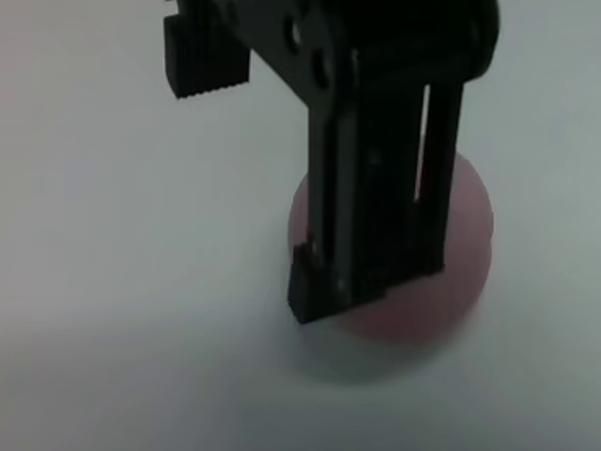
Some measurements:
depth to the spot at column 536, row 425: 35.0 cm
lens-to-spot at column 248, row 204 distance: 38.1 cm
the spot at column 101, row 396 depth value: 37.8 cm
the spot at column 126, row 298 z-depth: 38.2 cm
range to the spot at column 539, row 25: 37.3 cm
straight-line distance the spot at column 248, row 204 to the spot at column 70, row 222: 7.0 cm
